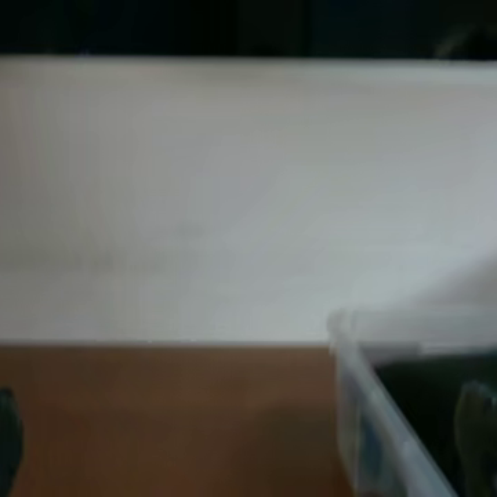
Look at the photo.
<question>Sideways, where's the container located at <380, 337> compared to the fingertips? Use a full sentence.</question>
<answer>With respect to the gripper tips, the lateral displacement of the container is 13.3 centimetres right.</answer>
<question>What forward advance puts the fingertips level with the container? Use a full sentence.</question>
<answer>Moving straight along its axis, the tool tip reaches the level of the container after 28.1 centimetres.</answer>
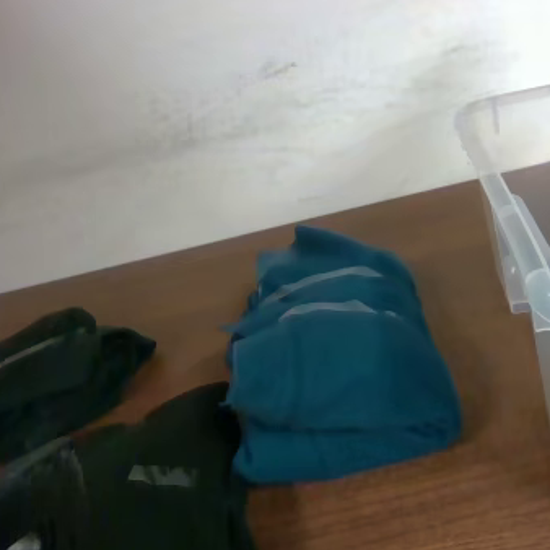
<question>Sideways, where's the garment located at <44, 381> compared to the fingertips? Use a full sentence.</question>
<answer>With respect to the gripper tips, the lateral displacement of the garment located at <44, 381> is 22.3 centimetres left.</answer>
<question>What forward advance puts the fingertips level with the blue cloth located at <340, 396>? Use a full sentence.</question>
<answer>Moving straight along its axis, the tool tip reaches the level of the blue cloth located at <340, 396> after 15.0 centimetres.</answer>
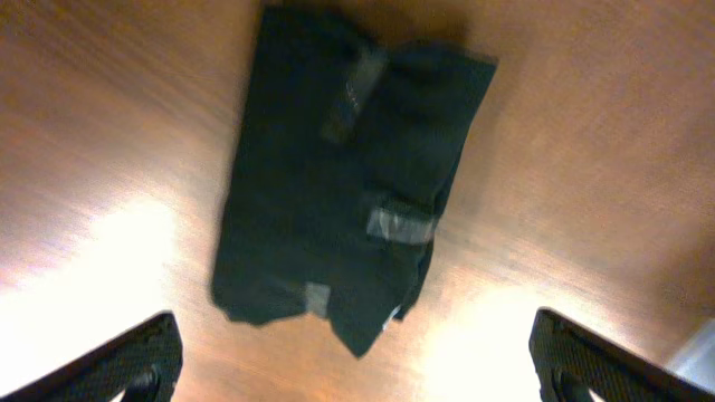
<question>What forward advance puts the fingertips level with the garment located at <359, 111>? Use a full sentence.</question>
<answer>Moving straight along its axis, the tool tip reaches the level of the garment after 12.2 centimetres.</answer>
